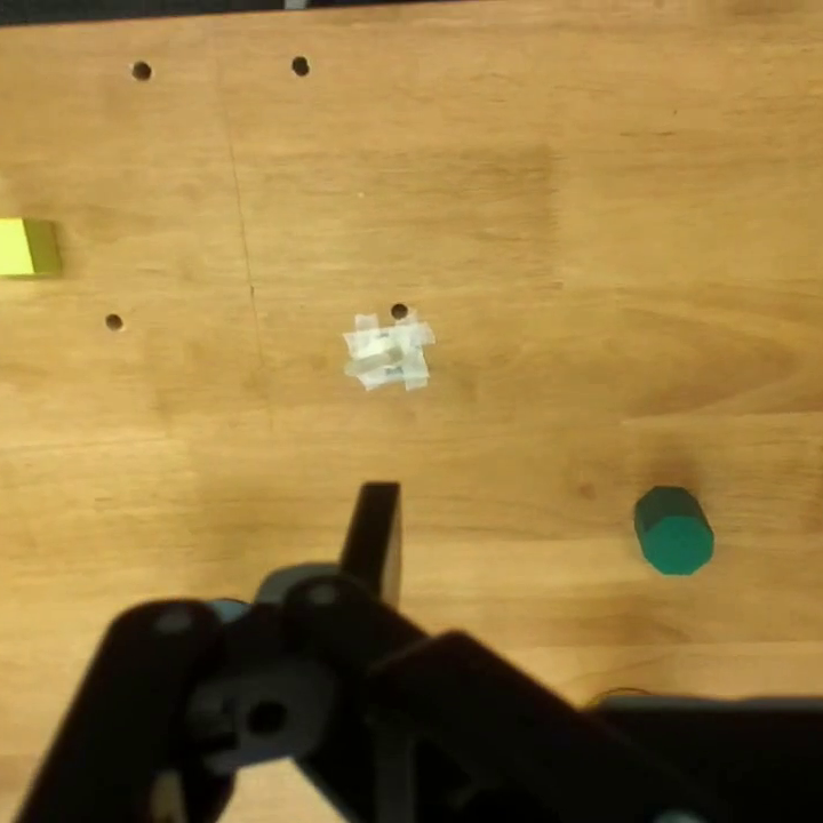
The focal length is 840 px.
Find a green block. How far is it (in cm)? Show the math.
Pixel: (676, 530)
Opposite edges: (650, 488), (693, 574)
Size in the image = √((693 - 650)² + (574 - 488)²) = 96 px
True size ≈ 5.3 cm
Depth = focal length · true size / size in the image = 840 · 5.3 / 96 = 46.4 cm
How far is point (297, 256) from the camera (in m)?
0.45
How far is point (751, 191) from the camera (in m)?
0.43
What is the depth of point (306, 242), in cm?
44.9
